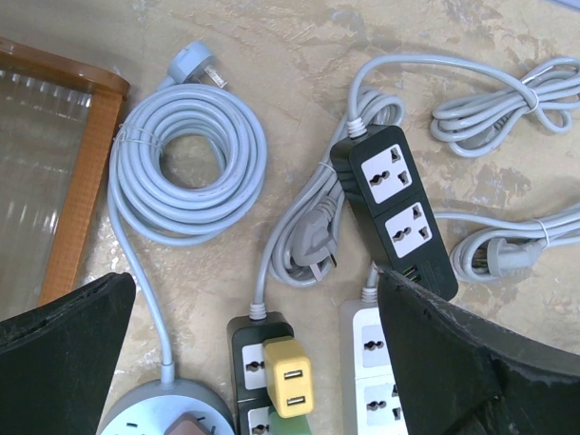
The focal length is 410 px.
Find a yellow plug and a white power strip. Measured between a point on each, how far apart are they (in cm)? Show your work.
Yellow plug: pixel (287, 363), depth ≈ 26.7 cm
White power strip: pixel (371, 403), depth ≈ 33.4 cm
Difference across the image ≈ 9.1 cm
Depth difference = 33.4 - 26.7 = 6.7 cm
Total distance = sqrt(difference across the image^2 + depth difference^2) = sqrt(9.1^2 + 6.7^2) = 11.3 cm
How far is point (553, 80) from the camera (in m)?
0.376
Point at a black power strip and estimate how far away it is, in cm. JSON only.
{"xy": [371, 158], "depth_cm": 29.4}
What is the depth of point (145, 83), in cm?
32.1
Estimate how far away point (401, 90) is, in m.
0.367
